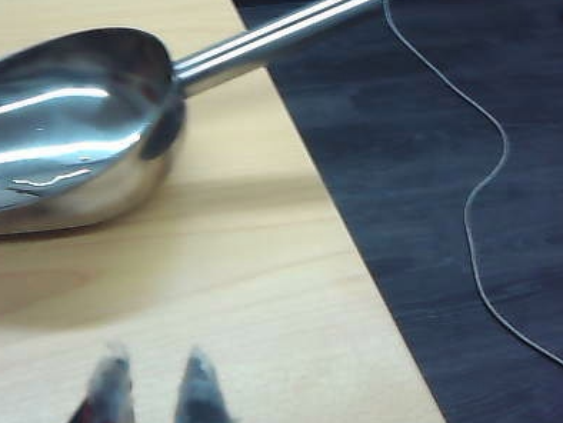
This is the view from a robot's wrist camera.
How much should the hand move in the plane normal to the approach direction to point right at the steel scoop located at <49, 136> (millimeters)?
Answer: 76 millimeters left; 89 millimeters down
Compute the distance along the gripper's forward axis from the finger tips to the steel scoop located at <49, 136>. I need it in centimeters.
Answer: 19.6 centimeters
